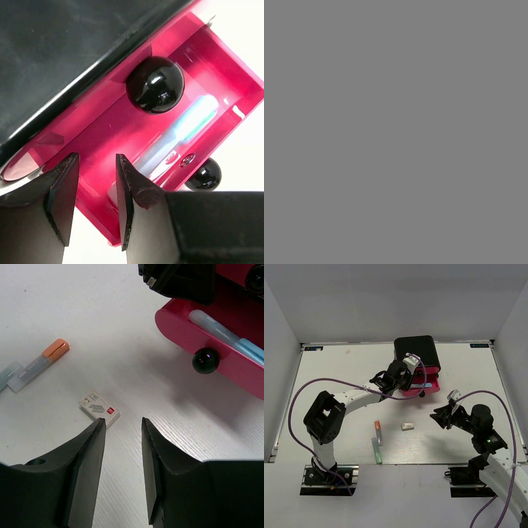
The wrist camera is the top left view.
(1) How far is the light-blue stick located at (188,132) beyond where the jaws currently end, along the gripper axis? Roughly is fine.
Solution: Around 3 centimeters forward.
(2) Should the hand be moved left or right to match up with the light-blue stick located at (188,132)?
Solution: I'd say right.
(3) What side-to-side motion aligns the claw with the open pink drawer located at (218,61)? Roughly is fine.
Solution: Estimate: 10 centimeters right.
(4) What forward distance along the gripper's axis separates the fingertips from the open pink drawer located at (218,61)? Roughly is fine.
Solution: About 8 centimeters along the axis.
